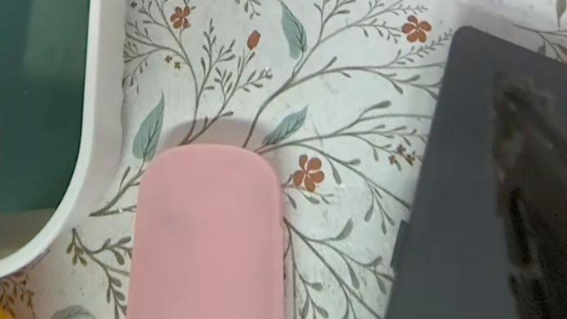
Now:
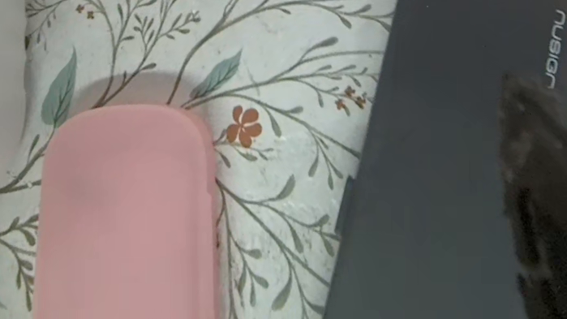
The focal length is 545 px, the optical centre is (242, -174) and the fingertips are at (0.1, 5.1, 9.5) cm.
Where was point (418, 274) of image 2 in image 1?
[461, 312]
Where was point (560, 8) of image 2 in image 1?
out of view
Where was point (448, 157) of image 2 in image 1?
[486, 210]
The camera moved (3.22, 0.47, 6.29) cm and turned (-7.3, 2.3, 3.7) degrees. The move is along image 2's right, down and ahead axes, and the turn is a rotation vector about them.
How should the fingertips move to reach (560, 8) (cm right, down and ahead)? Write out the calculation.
Match in image 1: out of view, so can't triangulate
Depth ≈ 21.3 cm
Right of the camera ≈ 12.4 cm
Down from the camera ≈ 6.7 cm
From the fingertips = (right, down, depth) - fingertips = (12.4, 6.7, 21.3) - (0.1, 5.1, 9.5) = (12.3, 1.6, 11.8) cm
Between the fingers? no
